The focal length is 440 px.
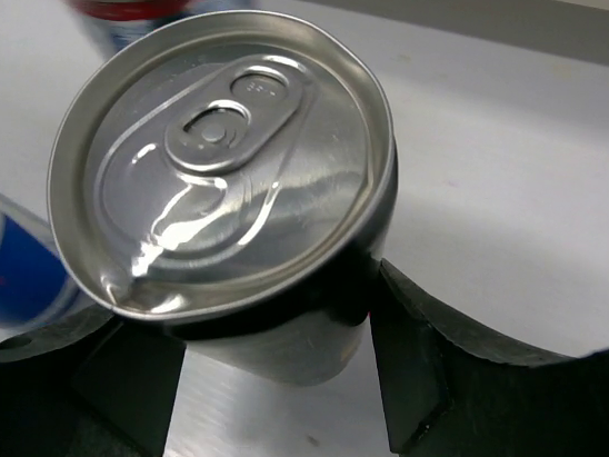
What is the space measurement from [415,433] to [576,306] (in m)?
0.14

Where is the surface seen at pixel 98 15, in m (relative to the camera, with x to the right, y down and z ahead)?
(-0.051, -0.053, 0.105)

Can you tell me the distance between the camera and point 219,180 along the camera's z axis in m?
0.08

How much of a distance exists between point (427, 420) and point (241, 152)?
60 mm

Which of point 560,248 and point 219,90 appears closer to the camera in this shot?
point 219,90

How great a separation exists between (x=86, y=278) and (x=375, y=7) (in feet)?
0.82

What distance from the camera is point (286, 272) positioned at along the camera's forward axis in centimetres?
7.5

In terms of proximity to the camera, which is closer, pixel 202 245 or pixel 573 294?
pixel 202 245

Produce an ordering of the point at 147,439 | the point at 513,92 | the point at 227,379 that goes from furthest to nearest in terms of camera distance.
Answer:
the point at 513,92 > the point at 227,379 > the point at 147,439

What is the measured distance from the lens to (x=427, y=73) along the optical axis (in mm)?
244

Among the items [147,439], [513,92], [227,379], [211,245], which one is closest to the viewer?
[211,245]

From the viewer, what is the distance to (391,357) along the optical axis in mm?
112

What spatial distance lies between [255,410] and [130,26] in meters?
0.15

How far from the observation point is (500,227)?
210 millimetres

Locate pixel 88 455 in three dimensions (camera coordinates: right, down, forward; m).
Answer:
(-0.039, 0.041, 0.078)

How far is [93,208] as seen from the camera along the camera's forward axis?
3.21 inches

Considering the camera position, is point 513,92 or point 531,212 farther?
point 513,92

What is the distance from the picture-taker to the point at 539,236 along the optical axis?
0.679ft

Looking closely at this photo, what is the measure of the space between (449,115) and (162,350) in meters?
0.19

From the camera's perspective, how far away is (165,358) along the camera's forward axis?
118 millimetres

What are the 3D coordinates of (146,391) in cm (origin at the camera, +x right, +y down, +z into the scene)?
(-3.8, 3.9, 10.4)

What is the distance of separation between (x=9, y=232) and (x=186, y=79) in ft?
0.38

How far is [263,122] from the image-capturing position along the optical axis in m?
0.08
